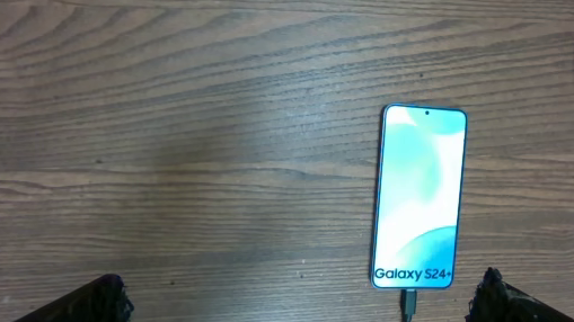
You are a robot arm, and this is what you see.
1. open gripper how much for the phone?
3.0 inches
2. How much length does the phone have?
6.1 inches
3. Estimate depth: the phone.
12.1 inches
